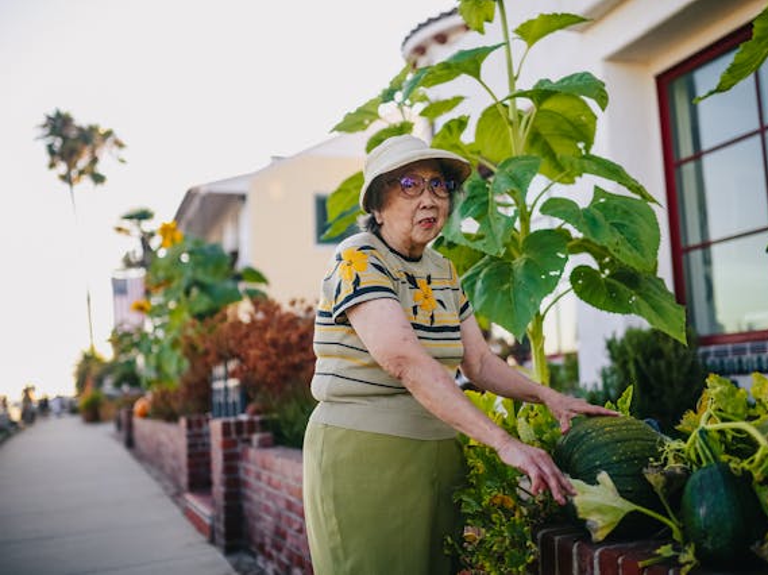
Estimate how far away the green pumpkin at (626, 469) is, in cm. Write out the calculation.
Endpoints: (612, 417), (613, 538)
Actual size ~ 29.5 cm
Size in the image = sqrt((613 - 612)**2 + (538 - 417)**2) = 121 px
Focal length ~ 750 px
Depth = focal length * actual size / size in the image = 750 * 29.5 / 121 = 182.9 cm
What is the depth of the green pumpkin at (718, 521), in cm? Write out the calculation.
Endpoints: (722, 462), (722, 566)
Actual size ~ 20.0 cm
Size in the image = 566 - 462 = 104 px
Depth = focal length * actual size / size in the image = 750 * 20.0 / 104 = 144.2 cm
